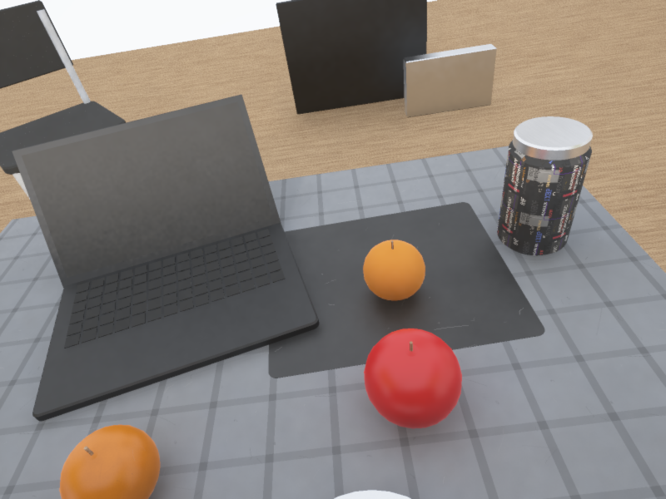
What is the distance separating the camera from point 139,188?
59.2cm

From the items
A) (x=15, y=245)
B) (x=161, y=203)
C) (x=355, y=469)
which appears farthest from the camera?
(x=15, y=245)

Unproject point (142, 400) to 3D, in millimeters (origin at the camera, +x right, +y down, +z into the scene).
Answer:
(-195, 155, 446)

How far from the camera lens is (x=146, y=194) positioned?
1.950 feet

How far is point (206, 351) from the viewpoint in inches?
18.43

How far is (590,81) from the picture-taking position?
2444 millimetres

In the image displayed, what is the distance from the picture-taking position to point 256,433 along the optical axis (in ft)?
1.320

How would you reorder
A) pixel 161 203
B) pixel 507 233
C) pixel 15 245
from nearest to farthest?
1. pixel 507 233
2. pixel 161 203
3. pixel 15 245

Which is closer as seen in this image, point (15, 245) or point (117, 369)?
point (117, 369)

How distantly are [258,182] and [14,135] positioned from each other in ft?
5.258

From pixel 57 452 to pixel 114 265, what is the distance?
0.824ft

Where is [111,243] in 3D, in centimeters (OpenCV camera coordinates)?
(-30.0, -0.8, 59.1)

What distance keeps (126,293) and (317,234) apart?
26.1 cm

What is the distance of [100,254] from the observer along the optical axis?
0.590m

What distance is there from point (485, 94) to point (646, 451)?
2.298 m

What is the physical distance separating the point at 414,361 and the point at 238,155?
0.397m

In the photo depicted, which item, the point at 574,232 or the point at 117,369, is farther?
the point at 574,232

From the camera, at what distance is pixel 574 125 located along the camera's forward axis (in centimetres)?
46.4

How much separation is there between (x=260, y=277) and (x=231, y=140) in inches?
8.08

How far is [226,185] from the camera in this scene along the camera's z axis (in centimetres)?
61.2

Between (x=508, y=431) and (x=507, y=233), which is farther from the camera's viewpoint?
(x=507, y=233)

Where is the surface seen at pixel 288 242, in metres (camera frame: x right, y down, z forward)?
(-0.061, -0.010, 0.595)

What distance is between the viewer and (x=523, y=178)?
0.469 m
